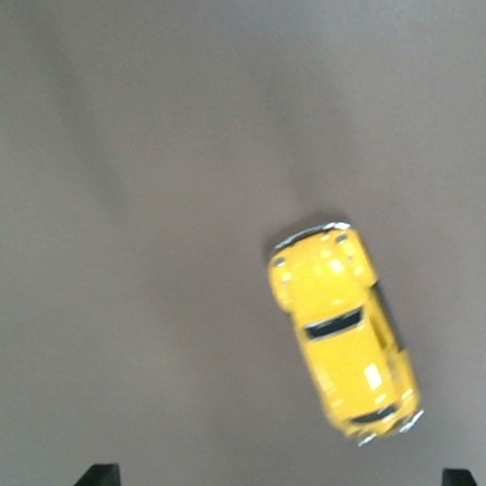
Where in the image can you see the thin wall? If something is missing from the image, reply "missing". missing
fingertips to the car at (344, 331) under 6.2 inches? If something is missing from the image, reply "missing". yes
